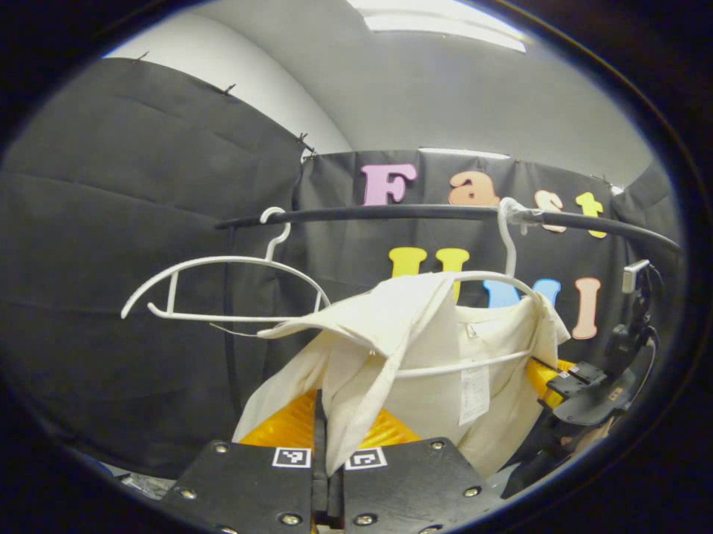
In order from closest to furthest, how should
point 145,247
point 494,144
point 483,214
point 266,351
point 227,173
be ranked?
point 483,214 → point 145,247 → point 227,173 → point 266,351 → point 494,144

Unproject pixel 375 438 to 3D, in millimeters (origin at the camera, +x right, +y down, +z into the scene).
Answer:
(11, 84, 77)

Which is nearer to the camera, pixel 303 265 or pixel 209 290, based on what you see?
pixel 209 290

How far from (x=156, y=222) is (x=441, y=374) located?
0.811m

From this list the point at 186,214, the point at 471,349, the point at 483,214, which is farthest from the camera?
the point at 186,214

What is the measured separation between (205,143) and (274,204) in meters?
0.470

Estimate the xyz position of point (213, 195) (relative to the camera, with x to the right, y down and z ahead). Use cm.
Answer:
(-52.5, -31.1, 73.3)

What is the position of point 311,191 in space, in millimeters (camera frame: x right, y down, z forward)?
(-218, -432, 1122)

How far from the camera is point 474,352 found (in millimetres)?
194

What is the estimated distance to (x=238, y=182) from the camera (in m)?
0.840

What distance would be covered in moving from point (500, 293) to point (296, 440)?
890mm

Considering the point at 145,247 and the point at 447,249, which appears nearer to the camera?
the point at 145,247

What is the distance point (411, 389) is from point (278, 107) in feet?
6.865

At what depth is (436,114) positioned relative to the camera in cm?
195.6

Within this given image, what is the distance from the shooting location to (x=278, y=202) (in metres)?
1.059

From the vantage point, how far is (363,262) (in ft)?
3.201

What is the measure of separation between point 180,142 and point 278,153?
0.561 metres

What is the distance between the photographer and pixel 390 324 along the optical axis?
0.416 feet

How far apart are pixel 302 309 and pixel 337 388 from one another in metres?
0.879

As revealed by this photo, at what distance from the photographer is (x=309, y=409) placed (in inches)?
4.14

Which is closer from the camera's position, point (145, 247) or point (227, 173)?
point (145, 247)

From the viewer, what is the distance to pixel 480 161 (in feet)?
3.059

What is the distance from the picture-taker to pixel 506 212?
0.207 m
